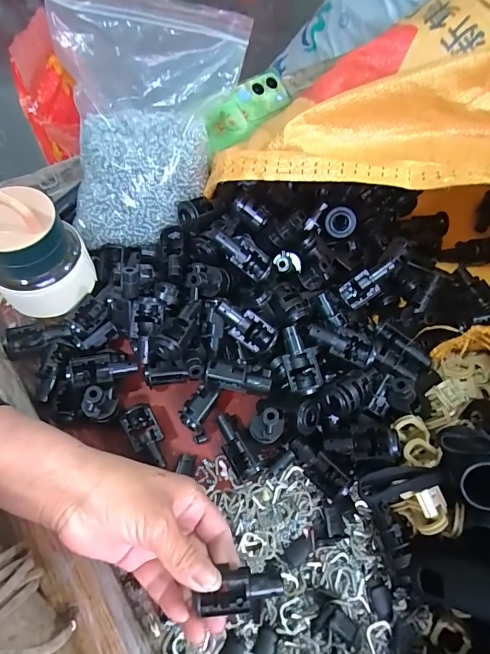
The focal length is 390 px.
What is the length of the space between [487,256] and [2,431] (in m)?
0.461

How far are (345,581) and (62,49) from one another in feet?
1.491

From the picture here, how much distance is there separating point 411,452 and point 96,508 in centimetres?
22.3

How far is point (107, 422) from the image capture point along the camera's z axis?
1.041ft

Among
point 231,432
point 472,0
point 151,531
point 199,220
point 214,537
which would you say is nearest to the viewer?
point 151,531

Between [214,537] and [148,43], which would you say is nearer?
[214,537]

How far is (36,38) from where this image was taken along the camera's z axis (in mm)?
677

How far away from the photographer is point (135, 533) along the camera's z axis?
0.725 feet

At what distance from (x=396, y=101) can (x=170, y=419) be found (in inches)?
12.04

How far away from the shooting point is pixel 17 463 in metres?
0.227

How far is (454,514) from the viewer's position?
275 millimetres

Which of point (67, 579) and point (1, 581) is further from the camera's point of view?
point (67, 579)

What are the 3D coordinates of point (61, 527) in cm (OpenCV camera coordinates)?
(-10.6, 11.6, 22.8)

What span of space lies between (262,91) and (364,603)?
508 millimetres

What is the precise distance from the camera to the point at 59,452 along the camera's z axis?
23.2cm

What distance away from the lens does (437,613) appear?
10.92 inches

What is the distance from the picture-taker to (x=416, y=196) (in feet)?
1.413

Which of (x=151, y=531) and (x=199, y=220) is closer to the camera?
(x=151, y=531)

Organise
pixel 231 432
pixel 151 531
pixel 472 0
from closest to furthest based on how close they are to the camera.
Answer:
1. pixel 151 531
2. pixel 231 432
3. pixel 472 0

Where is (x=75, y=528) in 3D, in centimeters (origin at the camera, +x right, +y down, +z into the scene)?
(-9.7, 11.5, 22.6)

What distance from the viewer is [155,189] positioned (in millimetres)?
345

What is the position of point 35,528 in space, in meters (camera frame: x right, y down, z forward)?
(-0.149, 0.143, 0.281)

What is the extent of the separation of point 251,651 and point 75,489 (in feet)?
0.554
